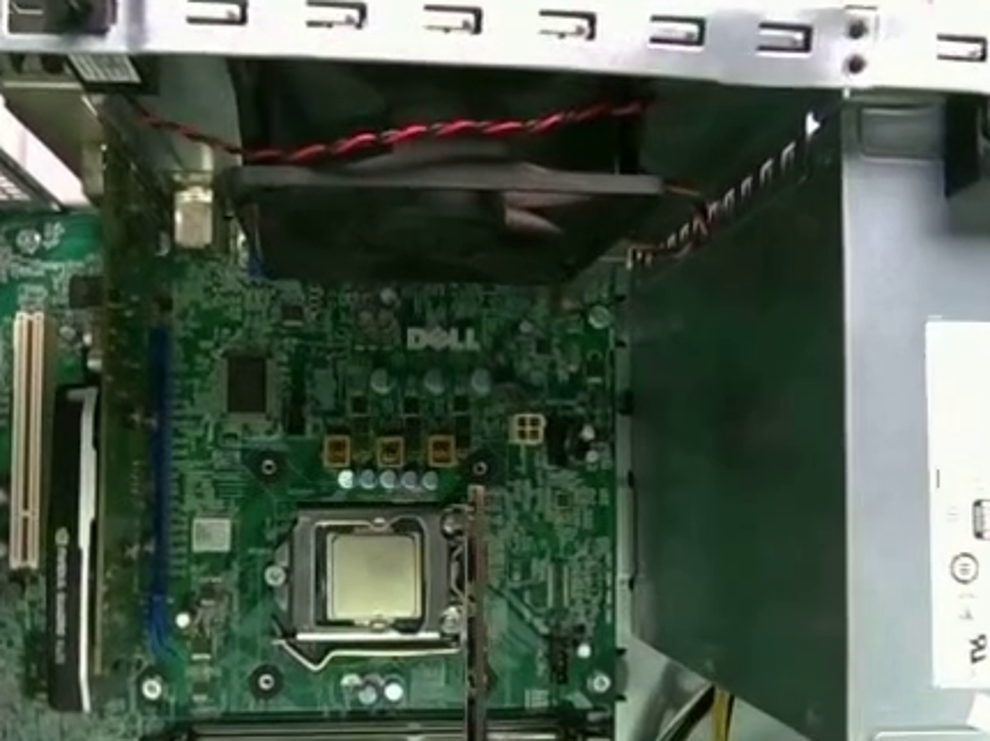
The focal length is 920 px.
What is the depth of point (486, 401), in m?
0.33
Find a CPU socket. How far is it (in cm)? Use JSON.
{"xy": [376, 571], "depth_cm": 31.9}
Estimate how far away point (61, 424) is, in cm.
25.1
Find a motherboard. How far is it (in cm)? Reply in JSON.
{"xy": [212, 479], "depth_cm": 32.1}
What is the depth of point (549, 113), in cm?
18.5
